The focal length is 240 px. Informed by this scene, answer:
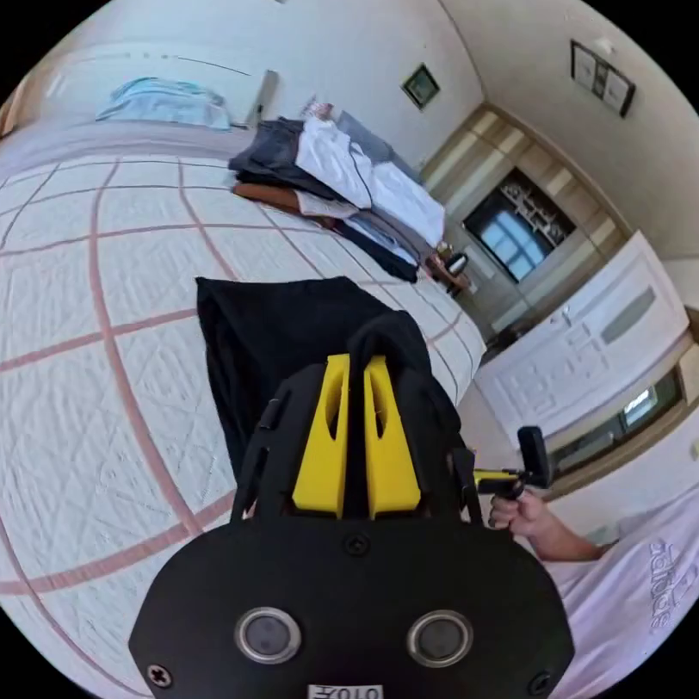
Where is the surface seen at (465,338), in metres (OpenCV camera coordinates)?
(0.397, -0.039, 0.776)

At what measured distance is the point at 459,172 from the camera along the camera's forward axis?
9.423 ft

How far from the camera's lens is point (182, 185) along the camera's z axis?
15.83 inches

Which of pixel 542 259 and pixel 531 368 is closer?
pixel 531 368

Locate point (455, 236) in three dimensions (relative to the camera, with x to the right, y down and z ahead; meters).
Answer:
(1.633, -1.747, 3.299)

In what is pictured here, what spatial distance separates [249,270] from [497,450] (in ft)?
7.670

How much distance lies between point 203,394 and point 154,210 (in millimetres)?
379

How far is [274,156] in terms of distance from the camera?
1.560ft

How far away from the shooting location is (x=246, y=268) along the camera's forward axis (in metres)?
0.357

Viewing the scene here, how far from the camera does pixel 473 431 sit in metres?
1.759

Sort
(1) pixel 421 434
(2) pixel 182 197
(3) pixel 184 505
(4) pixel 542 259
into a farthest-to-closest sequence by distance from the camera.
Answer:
(4) pixel 542 259
(2) pixel 182 197
(3) pixel 184 505
(1) pixel 421 434

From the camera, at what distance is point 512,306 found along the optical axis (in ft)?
10.275

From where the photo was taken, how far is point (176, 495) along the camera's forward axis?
13.9 cm

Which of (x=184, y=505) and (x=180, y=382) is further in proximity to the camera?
(x=180, y=382)

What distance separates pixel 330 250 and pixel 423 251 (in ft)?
0.966

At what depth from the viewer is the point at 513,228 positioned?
2.854m

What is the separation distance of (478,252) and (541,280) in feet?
3.401

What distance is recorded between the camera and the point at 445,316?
30.53 inches

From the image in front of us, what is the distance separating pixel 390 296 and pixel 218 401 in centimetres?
49.9

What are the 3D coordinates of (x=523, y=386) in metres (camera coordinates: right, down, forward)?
(1.640, 0.335, 1.912)

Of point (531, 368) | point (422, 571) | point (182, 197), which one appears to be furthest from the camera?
point (531, 368)

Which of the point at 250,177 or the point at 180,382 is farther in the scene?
the point at 250,177

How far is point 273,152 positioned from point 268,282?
41.0 centimetres
